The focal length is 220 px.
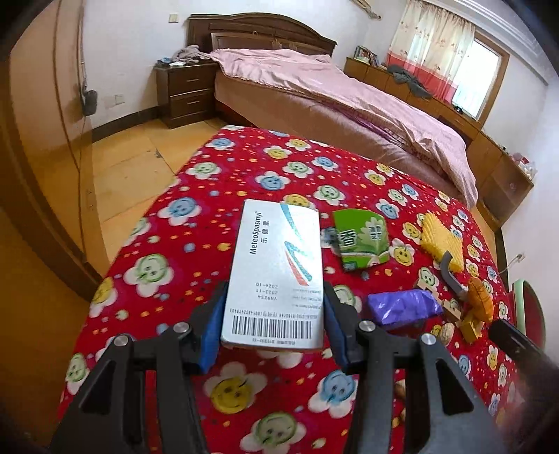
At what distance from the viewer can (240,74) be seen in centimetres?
118.9

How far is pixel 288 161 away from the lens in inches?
11.63

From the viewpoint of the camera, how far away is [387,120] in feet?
2.612

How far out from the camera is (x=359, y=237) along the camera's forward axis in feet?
0.639

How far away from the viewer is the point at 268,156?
295mm

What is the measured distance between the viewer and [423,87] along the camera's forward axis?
2.078 metres

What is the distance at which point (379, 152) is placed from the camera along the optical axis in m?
0.820

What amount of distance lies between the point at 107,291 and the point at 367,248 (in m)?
0.234

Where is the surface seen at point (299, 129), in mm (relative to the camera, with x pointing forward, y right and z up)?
(1060, 123, 546)

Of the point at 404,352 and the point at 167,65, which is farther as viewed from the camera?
the point at 167,65

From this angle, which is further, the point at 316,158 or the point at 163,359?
the point at 316,158

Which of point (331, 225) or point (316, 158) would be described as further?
point (316, 158)

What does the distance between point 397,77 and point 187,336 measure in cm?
354.2

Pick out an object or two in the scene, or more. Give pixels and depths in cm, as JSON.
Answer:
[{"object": "dark nightstand", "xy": [185, 94], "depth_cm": 127.8}, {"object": "pink-covered bed", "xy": [349, 105], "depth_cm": 87.3}, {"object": "red flowered tablecloth", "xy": [210, 244], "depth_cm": 18.3}, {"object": "white medicine box", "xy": [276, 265], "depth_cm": 11.1}, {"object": "green wrapper", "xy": [360, 241], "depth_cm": 19.2}]

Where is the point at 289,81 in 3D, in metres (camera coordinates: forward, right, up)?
(1.043, 0.075, 0.878)

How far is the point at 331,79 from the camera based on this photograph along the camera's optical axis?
4.577 feet

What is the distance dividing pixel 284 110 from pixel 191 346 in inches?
48.77

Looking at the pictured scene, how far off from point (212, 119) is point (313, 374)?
1874mm
